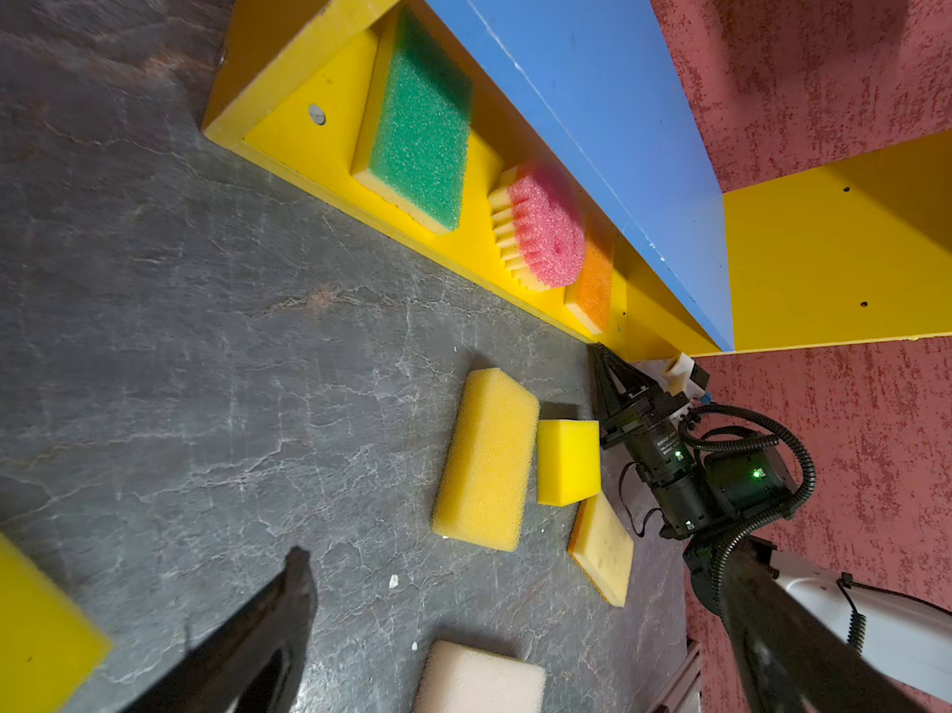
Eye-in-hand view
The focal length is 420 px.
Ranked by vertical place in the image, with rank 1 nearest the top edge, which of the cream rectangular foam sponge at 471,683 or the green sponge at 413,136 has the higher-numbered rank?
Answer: the cream rectangular foam sponge
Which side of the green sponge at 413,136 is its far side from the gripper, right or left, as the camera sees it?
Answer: left
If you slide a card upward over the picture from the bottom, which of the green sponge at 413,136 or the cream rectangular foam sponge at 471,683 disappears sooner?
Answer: the cream rectangular foam sponge
